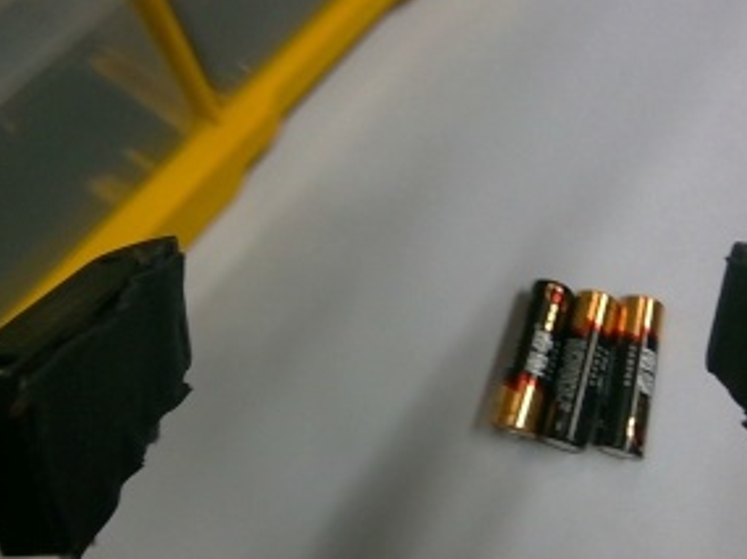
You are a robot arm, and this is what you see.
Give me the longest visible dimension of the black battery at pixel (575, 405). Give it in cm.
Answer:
Estimated 5.0 centimetres.
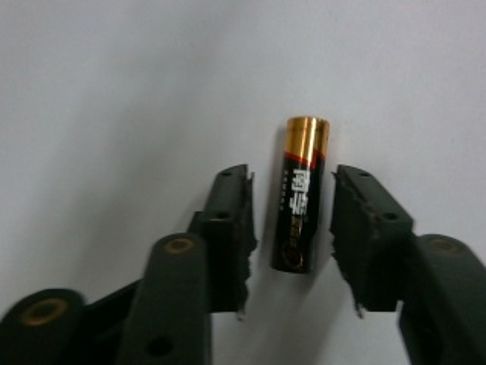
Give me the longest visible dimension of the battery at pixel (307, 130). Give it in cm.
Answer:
Estimated 4.8 centimetres.
